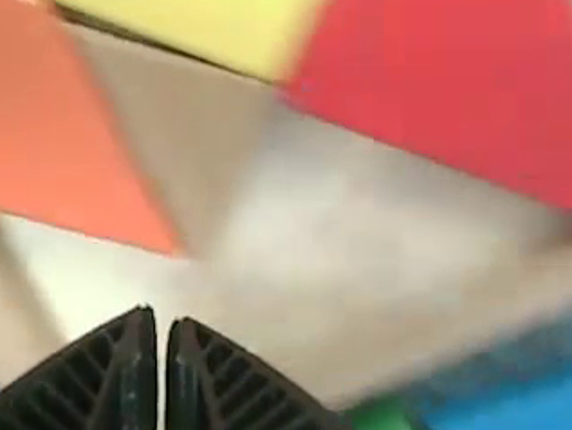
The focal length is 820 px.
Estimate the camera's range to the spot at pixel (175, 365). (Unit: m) Approx. 0.115 m.
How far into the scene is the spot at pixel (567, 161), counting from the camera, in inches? Approx. 5.9 in.
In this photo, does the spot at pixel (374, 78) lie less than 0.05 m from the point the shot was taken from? Nope.
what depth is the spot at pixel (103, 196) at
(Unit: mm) Approx. 139 mm.
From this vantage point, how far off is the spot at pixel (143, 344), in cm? Approx. 11.5 cm.
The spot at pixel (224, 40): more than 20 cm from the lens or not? Nope.
